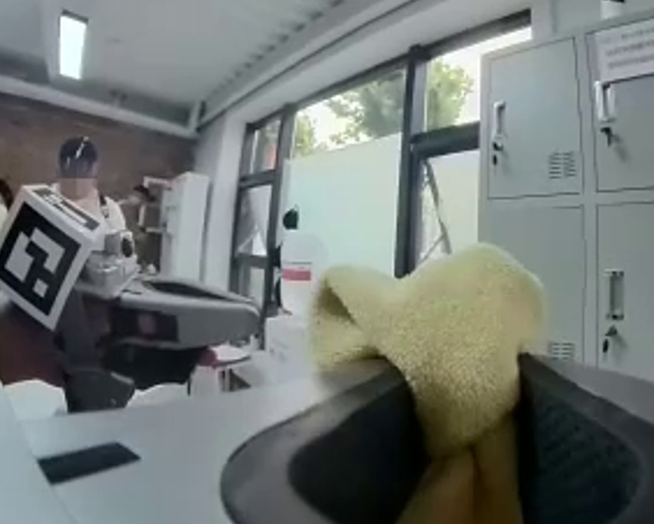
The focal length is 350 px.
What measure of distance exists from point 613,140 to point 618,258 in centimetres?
27.3

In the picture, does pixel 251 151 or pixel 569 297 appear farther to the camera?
pixel 251 151

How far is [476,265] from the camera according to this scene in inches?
3.84

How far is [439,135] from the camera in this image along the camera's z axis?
6.002 ft

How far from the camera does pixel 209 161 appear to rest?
4.366 metres

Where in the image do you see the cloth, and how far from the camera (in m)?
(434, 369), 0.089 m

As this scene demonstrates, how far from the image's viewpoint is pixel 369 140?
8.059 feet

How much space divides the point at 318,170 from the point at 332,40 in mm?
1074

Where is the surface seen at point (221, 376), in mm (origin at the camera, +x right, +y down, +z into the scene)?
(-920, 974, 3210)

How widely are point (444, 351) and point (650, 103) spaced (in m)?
0.818

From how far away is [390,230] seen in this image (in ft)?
7.381

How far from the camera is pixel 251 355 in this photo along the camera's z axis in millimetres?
2847

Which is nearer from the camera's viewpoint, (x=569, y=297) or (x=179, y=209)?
(x=569, y=297)

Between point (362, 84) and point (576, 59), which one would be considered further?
point (362, 84)

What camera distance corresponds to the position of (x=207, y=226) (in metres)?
4.227

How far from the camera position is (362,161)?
2517 millimetres

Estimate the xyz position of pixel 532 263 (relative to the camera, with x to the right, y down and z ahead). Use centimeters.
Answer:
(47.5, 2.0, 74.1)

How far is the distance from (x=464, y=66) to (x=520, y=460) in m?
2.185
